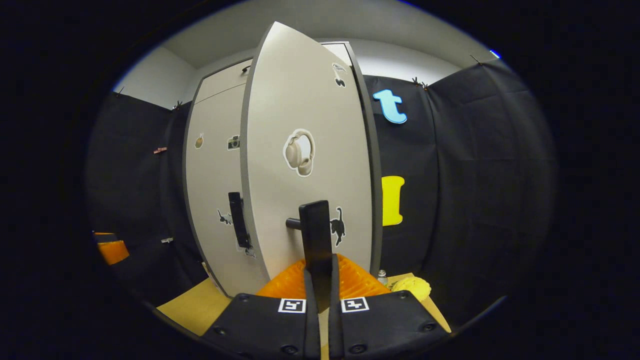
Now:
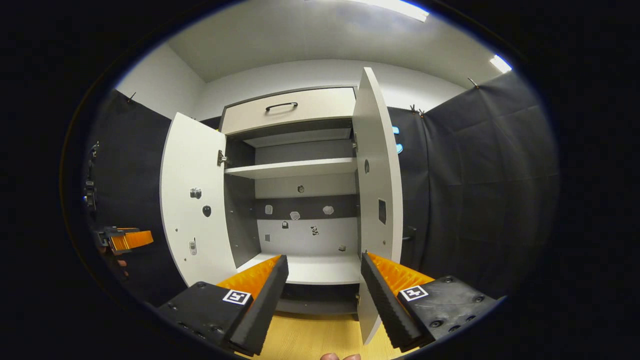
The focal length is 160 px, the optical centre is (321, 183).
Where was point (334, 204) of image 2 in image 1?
hidden
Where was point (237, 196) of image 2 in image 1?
hidden
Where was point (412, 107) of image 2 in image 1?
[414, 79]
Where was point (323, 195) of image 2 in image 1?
hidden
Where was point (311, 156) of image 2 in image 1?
hidden
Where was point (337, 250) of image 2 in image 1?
hidden
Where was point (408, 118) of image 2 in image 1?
[411, 89]
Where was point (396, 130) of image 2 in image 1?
[397, 98]
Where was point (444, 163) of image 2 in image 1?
[453, 136]
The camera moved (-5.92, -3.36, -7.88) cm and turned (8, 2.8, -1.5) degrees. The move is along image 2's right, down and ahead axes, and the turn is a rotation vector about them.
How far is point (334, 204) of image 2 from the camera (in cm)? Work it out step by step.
Same point in image 1: hidden, so can't triangulate
Estimated depth ≈ 60.7 cm
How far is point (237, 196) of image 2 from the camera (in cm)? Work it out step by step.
Same point in image 1: hidden, so can't triangulate
Estimated depth ≈ 47.1 cm
